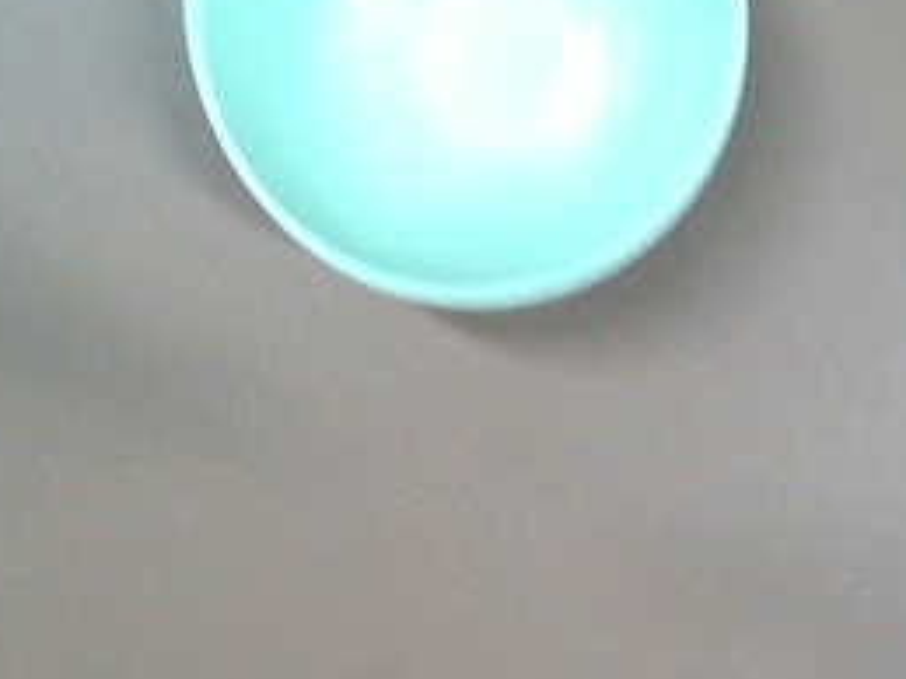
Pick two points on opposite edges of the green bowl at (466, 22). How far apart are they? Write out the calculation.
Physical span ≈ 13.4 cm
Opposite edges: (187, 10), (746, 10)
Span in the image = 746 − 187 = 559 px
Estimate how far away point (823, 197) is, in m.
0.394
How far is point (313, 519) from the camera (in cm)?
40.5
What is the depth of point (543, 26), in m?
0.368
